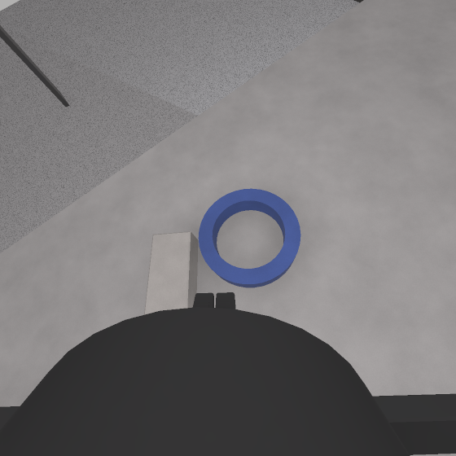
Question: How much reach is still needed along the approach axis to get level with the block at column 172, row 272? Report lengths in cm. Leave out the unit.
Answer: 11.2

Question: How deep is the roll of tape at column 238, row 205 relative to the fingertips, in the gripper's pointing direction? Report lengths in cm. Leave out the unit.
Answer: 16.4

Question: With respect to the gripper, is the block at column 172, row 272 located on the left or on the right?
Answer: left

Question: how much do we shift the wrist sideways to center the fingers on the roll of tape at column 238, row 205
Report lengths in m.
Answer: 0.022 to the right

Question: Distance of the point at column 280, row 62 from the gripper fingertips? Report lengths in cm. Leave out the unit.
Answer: 40.3

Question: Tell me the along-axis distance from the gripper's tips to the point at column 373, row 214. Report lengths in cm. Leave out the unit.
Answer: 14.7

